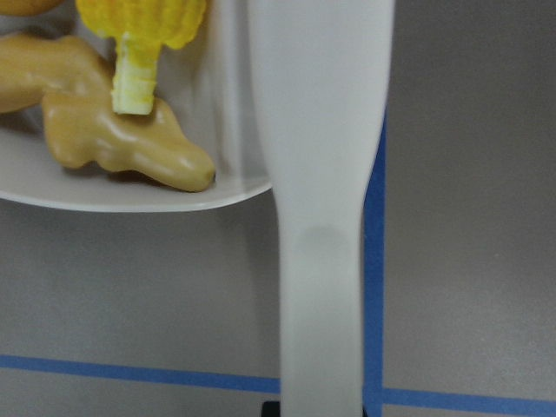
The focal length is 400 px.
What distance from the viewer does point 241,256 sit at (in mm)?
219

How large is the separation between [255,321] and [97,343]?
0.354 ft

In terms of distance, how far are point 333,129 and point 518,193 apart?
0.115 m

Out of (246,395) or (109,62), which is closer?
(109,62)

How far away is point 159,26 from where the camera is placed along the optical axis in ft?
0.526

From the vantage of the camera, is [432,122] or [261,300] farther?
[261,300]

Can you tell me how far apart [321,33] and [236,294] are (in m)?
0.154

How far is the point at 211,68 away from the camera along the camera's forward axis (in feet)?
0.632

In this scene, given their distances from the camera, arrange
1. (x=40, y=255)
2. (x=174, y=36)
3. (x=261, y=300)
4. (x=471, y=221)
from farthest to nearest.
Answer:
(x=40, y=255), (x=261, y=300), (x=471, y=221), (x=174, y=36)

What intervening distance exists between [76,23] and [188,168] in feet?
0.321

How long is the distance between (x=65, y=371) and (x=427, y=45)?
289 millimetres

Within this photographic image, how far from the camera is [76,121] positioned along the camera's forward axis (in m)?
0.176

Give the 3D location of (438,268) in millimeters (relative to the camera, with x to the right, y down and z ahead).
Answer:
(79, 31, 199)

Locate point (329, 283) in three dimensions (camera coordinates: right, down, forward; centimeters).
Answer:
(1.6, 2.4, 12.4)

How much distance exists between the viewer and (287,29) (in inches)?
4.50

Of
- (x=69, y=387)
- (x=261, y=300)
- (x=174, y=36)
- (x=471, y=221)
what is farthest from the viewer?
(x=69, y=387)

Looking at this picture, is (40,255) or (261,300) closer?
(261,300)

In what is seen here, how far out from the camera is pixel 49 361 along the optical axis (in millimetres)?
267

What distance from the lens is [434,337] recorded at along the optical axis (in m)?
0.208

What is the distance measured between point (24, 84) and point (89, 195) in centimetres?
5.6

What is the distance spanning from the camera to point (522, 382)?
0.672 ft

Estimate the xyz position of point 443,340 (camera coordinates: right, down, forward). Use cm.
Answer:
(8.5, 6.9, 20.8)

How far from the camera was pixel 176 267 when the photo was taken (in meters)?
0.230
